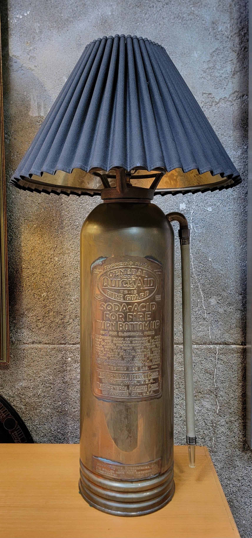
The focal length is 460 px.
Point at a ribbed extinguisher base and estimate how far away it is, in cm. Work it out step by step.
Pixel: (126, 493)
Endpoints: (80, 490), (173, 495)
Apparent size = √((173 - 80)² + (495 - 490)²) = 93 px
Real size ≈ 17.8 cm
Depth = focal length · real size / apparent size = 460 · 17.8 / 93 = 88.0 cm
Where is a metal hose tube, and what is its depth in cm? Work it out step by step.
Pixel: (188, 334)
Endpoints: (181, 214), (192, 466)
Apparent size = √((192 - 181)² + (466 - 214)²) = 252 px
Real size ≈ 54.7 cm
Depth = focal length · real size / apparent size = 460 · 54.7 / 252 = 99.8 cm
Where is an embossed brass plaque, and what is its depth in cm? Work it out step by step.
Pixel: (127, 328)
Endpoints: (127, 256), (127, 400)
Apparent size = 400 - 256 = 144 px
Real size ≈ 26.9 cm
Depth = focal length · real size / apparent size = 460 · 26.9 / 144 = 85.9 cm
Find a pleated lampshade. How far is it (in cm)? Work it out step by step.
Pixel: (125, 127)
Endpoints: (40, 128), (211, 127)
Apparent size = √((211 - 40)² + (128 - 127)²) = 171 px
Real size ≈ 29.0 cm
Depth = focal length · real size / apparent size = 460 · 29.0 / 171 = 78.0 cm
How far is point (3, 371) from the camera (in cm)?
124.7
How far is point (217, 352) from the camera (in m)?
1.228
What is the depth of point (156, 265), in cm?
85.8
